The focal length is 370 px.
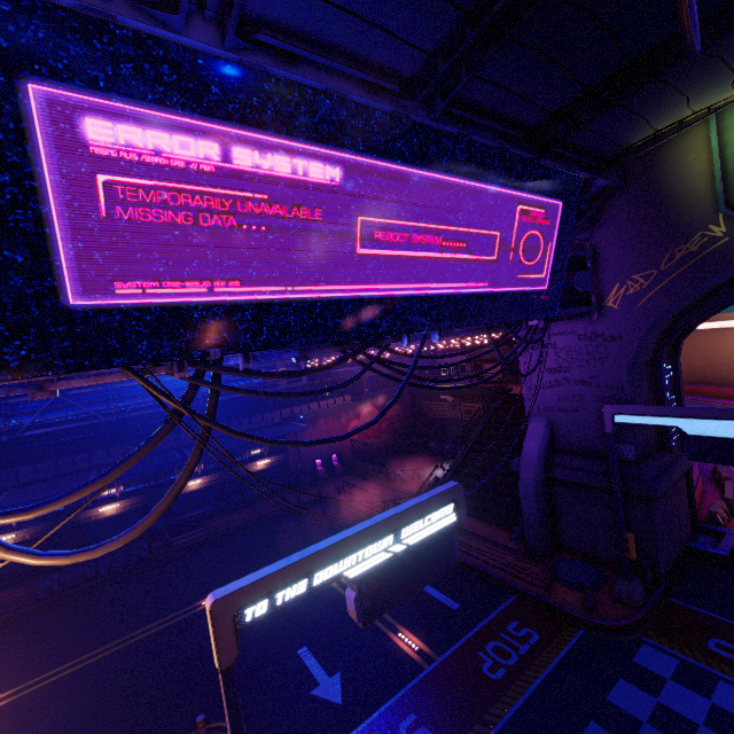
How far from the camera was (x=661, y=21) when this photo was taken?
22.2 feet

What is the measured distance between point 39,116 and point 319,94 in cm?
390

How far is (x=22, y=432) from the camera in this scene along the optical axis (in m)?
20.5

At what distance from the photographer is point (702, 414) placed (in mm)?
11117

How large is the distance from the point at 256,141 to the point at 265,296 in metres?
2.41

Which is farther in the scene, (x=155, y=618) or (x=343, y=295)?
(x=155, y=618)

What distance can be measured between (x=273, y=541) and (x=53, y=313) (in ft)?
68.4

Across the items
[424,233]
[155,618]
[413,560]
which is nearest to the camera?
[413,560]

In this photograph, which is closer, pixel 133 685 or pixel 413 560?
pixel 413 560

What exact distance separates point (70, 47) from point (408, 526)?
8685 mm

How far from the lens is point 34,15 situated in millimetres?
4121

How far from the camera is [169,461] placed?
71.8 feet

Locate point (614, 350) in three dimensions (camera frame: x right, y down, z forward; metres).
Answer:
(9.90, -0.67, 14.70)

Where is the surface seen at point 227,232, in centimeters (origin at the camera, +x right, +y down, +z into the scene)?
(-222, -215, 586)

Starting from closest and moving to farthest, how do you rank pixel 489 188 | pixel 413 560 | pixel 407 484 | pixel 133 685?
pixel 413 560 < pixel 489 188 < pixel 133 685 < pixel 407 484

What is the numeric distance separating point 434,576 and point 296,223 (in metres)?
7.36

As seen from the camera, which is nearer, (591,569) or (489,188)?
(489,188)

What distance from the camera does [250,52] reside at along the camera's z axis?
222 inches

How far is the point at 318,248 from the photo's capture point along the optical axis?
22.4ft

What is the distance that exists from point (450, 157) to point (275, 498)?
27262mm

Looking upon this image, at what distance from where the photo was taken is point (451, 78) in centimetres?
728

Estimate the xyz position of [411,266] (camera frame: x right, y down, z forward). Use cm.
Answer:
(99, -226, 827)

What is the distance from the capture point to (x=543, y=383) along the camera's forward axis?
682 inches
